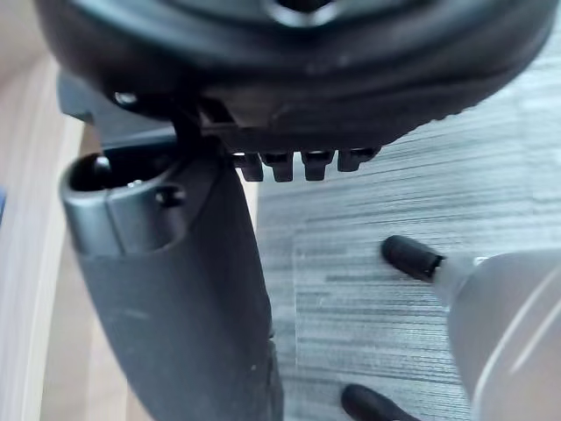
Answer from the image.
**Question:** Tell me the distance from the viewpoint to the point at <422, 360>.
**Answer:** 0.511 m

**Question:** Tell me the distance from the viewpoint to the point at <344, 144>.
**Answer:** 0.072 m

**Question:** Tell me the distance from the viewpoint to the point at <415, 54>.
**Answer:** 0.044 m

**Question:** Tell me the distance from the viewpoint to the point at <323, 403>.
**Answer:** 0.567 m

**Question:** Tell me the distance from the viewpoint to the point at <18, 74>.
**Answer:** 0.405 m

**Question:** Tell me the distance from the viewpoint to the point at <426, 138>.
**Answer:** 0.580 m

